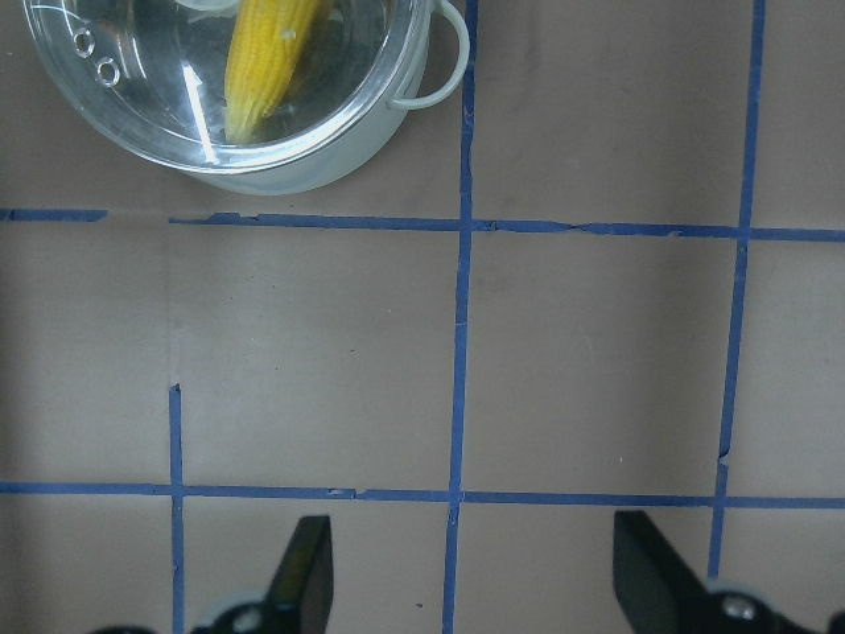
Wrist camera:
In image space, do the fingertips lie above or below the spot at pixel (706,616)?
above
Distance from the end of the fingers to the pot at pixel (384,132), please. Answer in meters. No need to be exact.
0.34 meters
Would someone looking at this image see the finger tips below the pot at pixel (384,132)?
yes
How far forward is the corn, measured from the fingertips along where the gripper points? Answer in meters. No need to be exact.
0.27 meters
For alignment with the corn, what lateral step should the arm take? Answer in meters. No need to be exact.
0.12 meters left
